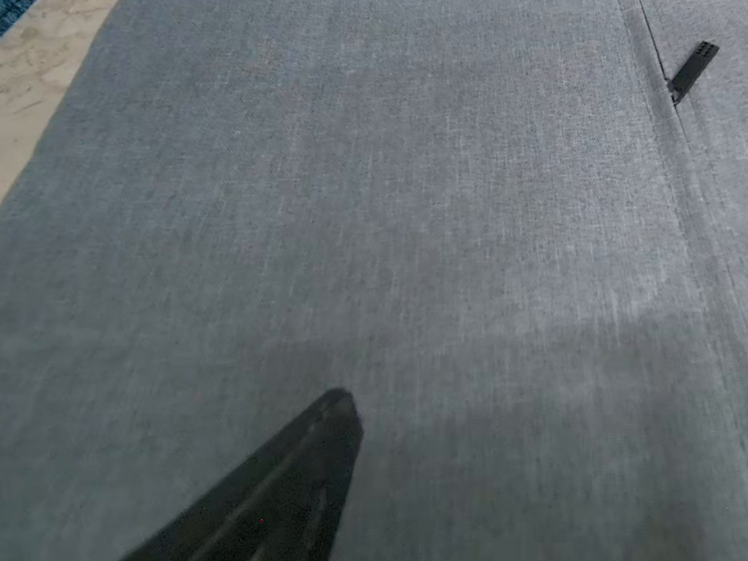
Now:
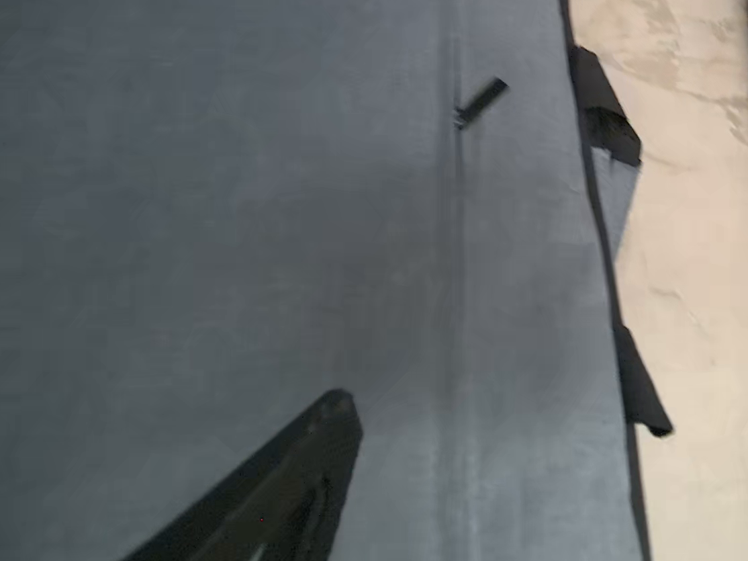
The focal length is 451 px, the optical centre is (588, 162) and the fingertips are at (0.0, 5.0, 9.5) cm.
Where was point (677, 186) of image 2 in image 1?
out of view
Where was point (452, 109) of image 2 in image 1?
[660, 80]
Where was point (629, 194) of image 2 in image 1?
out of view
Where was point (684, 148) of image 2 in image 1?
out of view
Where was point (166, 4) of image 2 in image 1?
[346, 15]
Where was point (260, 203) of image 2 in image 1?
[473, 200]
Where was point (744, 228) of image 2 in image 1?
out of view
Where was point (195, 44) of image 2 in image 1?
[379, 48]
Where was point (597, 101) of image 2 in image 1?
out of view
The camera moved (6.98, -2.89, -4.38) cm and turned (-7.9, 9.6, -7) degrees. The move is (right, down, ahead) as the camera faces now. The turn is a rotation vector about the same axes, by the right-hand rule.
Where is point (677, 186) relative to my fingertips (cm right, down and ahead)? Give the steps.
Match in image 1: out of view, so can't triangulate
Estimated depth ≈ 28.5 cm
Right of the camera = (x − centre x) × depth / focal length = (677 − 588) × 28.5 / 451 = 5.6 cm
Down from the camera = (y − centre y) × depth / focal length = (186 − 162) × 28.5 / 451 = 1.5 cm
Offset = (right, down, depth) − fingertips = (5.6, 1.5, 28.5) − (0.0, 5.0, 9.5) = (5.6, -3.5, 19.0) cm
Between the fingers? no
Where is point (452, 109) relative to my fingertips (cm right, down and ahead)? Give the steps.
Match in image 1: (660, 80)
Lens distortion: small
With the camera's turn undone = (660, 80) rotated by (7.9, -9.6, 7) degrees = (599, 20)
Shift in x = 599 − 452 = 147 px
Pixels from centre = 599 − 588 = 11 px
Depth = (focal length × move right − pixels from centre × move ahead) / shift = (451 × 6.98 − 11 × (-4.38)) / 147 = (3147.98 − (-48.18)) / 147 = 3196.16 / 147 = 21.7 cm
Right of the camera ≈ -6.6 cm
Down from the camera ≈ -2.4 cm
Offset = (right, down, depth) − fingertips = (-6.6, -2.4, 21.7) − (0.0, 5.0, 9.5) = (-6.6, -7.4, 12.2) cm
Between the fingers? no
